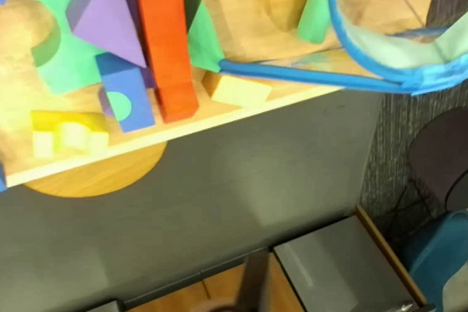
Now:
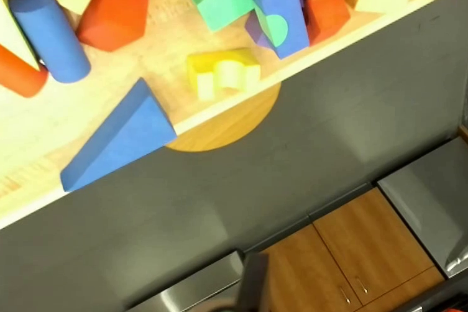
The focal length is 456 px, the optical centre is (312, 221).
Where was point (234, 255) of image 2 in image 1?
[113, 304]
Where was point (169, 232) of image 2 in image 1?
[39, 272]
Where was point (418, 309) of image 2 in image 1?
out of view
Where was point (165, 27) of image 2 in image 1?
[4, 81]
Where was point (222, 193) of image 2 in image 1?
[107, 238]
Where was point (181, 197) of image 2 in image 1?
[58, 237]
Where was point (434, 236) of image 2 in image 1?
[321, 307]
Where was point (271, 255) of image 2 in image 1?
[155, 310]
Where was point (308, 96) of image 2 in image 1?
[211, 156]
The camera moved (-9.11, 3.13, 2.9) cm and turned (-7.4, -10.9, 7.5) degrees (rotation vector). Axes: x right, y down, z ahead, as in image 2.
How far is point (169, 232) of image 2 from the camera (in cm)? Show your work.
In image 1: (39, 272)
Lens distortion: small
With the camera's turn undone = (39, 272) rotated by (7.4, 10.9, -7.5) degrees = (152, 238)
Shift in x = 152 - 169 = -17 px
Pixels from centre = 152 - 312 = -160 px
Depth = (focal length * move right - pixels from centre * move ahead) / shift = (456 * (-9.11) - (-160) * 2.9) / (-17) = (-4154.16 - (-464)) / (-17) = -3690.16 / (-17) = 217.1 cm
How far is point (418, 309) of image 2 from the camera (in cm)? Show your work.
In image 1: out of view, so can't triangulate
Depth ≈ 226.3 cm
